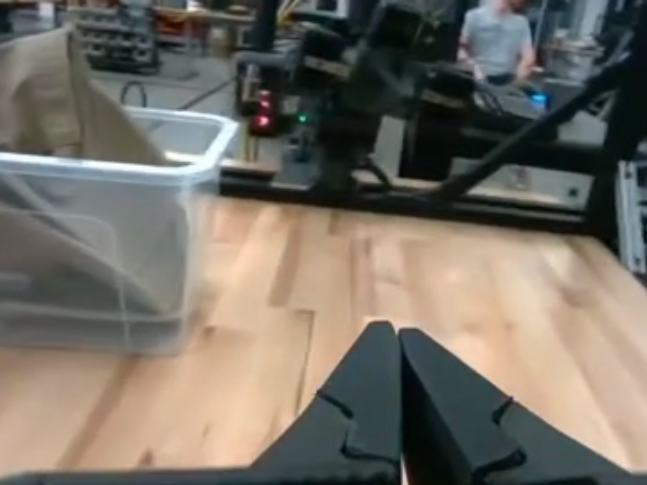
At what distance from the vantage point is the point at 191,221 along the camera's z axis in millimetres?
429

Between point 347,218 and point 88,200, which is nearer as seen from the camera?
point 88,200

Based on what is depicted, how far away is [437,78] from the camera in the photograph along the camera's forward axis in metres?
0.594

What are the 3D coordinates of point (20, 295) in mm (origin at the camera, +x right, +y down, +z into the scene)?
(-232, 41, 455)

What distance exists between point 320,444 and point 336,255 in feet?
1.719

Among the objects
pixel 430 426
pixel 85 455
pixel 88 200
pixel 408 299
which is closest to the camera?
pixel 430 426

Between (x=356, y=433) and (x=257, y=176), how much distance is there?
0.702 meters

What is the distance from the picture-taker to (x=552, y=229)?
0.712 meters

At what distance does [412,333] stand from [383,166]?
2.301 feet

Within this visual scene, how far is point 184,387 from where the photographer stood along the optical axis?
15.29 inches

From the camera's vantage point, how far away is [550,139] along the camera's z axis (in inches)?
28.21

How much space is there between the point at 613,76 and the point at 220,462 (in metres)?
0.624

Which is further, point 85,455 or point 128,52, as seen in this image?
point 128,52

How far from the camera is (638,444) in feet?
1.189

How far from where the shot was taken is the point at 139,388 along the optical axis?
386 mm

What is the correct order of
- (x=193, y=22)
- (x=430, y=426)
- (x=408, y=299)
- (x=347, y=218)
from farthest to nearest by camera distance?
(x=193, y=22) > (x=347, y=218) > (x=408, y=299) > (x=430, y=426)

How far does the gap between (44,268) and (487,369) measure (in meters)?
0.334

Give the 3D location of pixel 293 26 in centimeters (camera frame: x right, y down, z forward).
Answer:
(-2.8, -21.2, 57.3)

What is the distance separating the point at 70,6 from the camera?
4.026m

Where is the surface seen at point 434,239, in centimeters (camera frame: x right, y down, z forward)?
(12.3, -0.3, 64.4)

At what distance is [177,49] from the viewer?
412.8cm

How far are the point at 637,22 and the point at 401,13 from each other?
0.992 ft

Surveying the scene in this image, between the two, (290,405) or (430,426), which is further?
(290,405)
